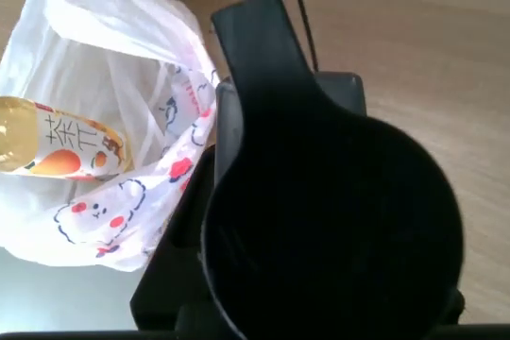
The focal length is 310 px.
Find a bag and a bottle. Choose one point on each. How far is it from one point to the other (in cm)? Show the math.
Bag: at (107, 60), depth ≈ 39.4 cm
Bottle: at (21, 138), depth ≈ 25.4 cm
Difference across the image ≈ 11.1 cm
Depth difference = 39.4 - 25.4 = 14.0 cm
Distance = sqrt(difference across the image^2 + depth difference^2) = sqrt(11.1^2 + 14.0^2) = 17.9 cm
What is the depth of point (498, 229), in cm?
26.1
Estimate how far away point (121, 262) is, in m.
0.342
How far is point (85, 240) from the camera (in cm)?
30.7
